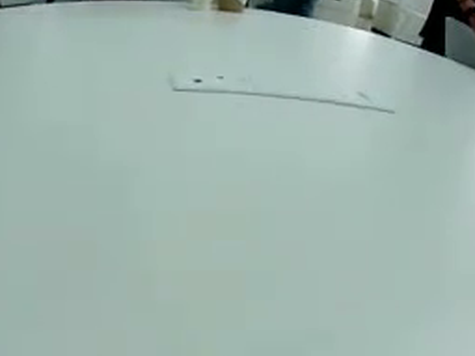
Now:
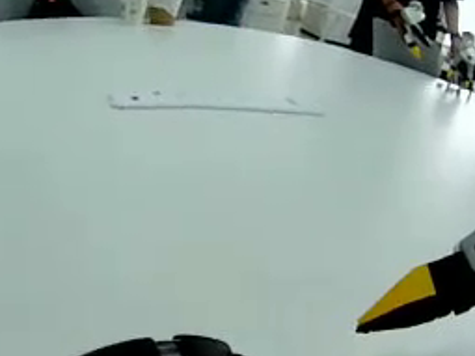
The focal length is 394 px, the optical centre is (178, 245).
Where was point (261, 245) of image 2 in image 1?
[326, 248]
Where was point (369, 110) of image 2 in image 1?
[441, 112]
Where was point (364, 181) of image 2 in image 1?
[436, 187]
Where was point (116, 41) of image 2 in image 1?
[181, 26]
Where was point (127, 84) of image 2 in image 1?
[190, 68]
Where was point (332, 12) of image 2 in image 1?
[403, 11]
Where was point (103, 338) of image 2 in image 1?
[141, 339]
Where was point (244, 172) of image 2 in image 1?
[312, 167]
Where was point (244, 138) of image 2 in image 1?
[313, 131]
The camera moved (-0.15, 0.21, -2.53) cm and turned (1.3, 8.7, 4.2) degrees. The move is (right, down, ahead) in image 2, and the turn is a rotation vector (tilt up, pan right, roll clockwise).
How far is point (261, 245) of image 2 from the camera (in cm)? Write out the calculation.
In image 1: (326, 248)
Lens distortion: too large to triangulate
Depth ~ 28.7 cm
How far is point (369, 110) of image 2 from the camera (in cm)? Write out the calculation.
In image 1: (441, 112)
Lens distortion: too large to triangulate
Depth ~ 60.9 cm
